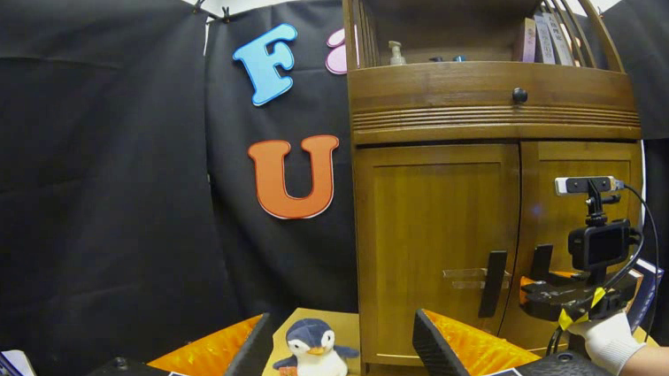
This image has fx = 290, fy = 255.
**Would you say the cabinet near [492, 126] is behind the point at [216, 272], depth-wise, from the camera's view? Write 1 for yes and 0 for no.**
0

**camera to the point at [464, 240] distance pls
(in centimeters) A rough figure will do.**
Approximately 41cm.

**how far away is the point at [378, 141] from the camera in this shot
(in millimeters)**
That's 431mm.

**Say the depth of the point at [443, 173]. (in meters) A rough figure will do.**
I'd say 0.41m.

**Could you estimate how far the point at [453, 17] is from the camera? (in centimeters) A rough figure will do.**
Close to 64cm.

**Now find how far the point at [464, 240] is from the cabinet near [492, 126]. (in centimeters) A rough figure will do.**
~21cm

